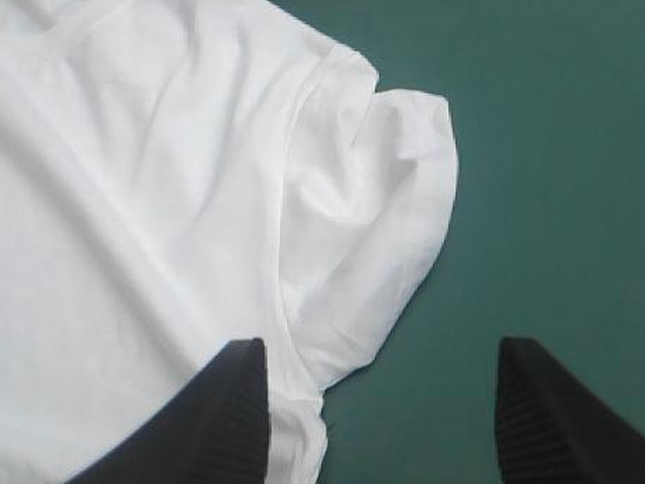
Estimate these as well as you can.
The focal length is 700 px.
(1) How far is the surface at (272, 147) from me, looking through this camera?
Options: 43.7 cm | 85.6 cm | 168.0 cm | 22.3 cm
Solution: 43.7 cm
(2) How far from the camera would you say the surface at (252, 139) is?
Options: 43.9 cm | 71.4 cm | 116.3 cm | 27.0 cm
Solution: 43.9 cm
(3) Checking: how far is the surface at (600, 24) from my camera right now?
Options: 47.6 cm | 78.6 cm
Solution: 47.6 cm
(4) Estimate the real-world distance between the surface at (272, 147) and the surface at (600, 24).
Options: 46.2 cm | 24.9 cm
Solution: 24.9 cm
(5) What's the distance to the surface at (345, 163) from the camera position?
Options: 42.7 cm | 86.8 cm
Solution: 42.7 cm
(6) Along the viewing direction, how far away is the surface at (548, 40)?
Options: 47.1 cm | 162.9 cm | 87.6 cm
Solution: 47.1 cm
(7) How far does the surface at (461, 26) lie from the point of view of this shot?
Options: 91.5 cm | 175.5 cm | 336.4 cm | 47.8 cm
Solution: 47.8 cm
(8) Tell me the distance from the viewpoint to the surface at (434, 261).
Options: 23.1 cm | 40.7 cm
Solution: 40.7 cm
